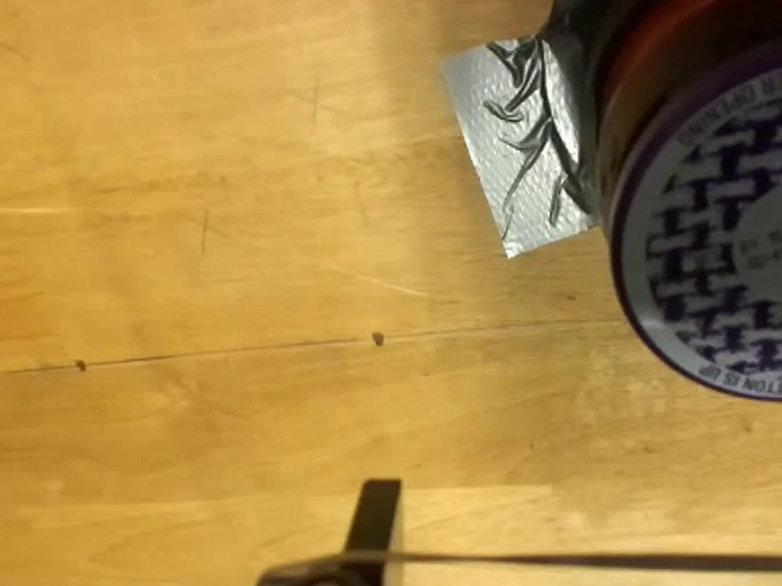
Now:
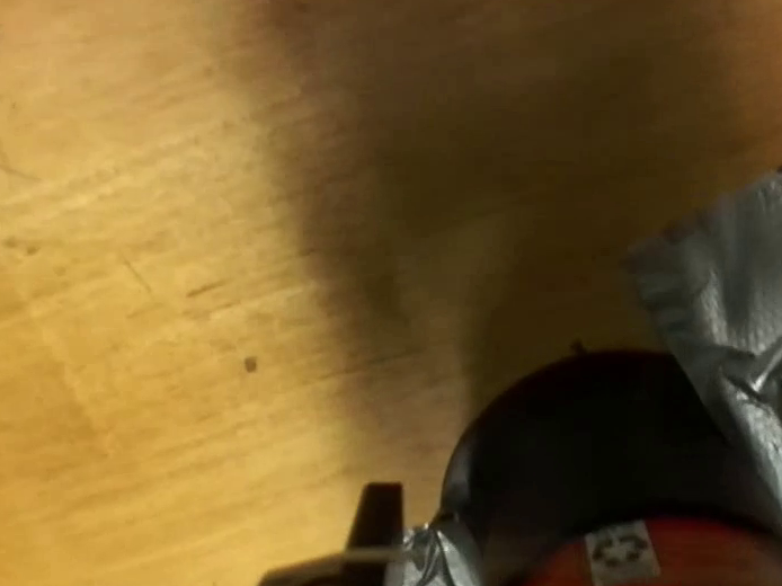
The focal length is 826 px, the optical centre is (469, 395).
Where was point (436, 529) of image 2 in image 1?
[542, 38]
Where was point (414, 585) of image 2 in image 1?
[509, 101]
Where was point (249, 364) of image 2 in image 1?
out of view
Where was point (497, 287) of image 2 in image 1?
out of view
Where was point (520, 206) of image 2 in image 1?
out of view
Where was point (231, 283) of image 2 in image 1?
out of view
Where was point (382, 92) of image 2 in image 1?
out of view
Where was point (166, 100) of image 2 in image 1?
out of view
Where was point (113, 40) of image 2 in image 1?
out of view
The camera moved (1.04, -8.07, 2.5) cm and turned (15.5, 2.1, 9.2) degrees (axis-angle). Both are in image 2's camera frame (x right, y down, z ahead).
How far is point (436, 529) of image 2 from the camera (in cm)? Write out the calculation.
Match in image 1: (542, 38)
Lens distortion: small
Corrected for the turn = (542, 38) rotated by (-15.5, -2.1, -9.2) degrees = (471, 276)
Shift in y = 276 - 529 = -253 px
Pixels from centre = 276 - 395 = -119 px
Depth = (focal length * move down - pixels from centre * move ahead) / shift = (826 * (-8.07) - (-119) * 2.5) / (-253) = (-6665.82 - (-297.5)) / (-253) = -6368.32 / (-253) = 25.2 cm
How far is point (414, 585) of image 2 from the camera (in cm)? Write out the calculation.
Match in image 1: (509, 101)
Lens distortion: small
Corrected for the turn = (509, 101) rotated by (-15.5, -2.1, -9.2) degrees = (450, 335)
Shift in y = 335 - 585 = -250 px
Pixels from centre = 335 - 395 = -60 px
Depth = (focal length * move down - pixels from centre * move ahead) / shift = (826 * (-8.07) - (-60) * 2.5) / (-250) = (-6665.82 - (-150)) / (-250) = -6515.82 / (-250) = 26.1 cm
